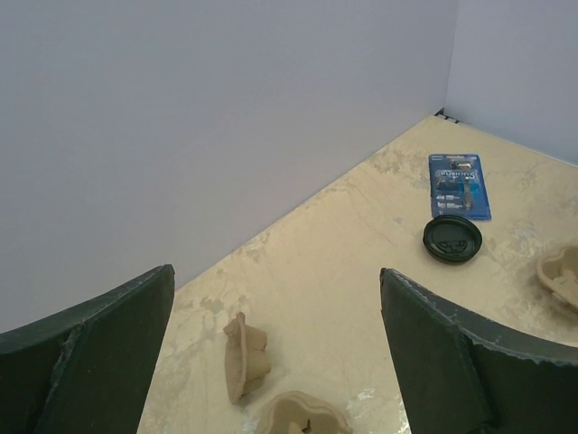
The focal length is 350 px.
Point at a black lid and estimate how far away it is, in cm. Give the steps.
Location: (452, 239)
Edge pixels: (423, 239), (481, 239)
Apparent size = 481 - 423 = 58 px
Actual size ≈ 9.5 cm
Depth = focal length × actual size / apparent size = 350 × 9.5 / 58 = 57.3 cm
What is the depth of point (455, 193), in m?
0.693
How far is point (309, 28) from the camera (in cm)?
56.1
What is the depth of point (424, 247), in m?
0.627
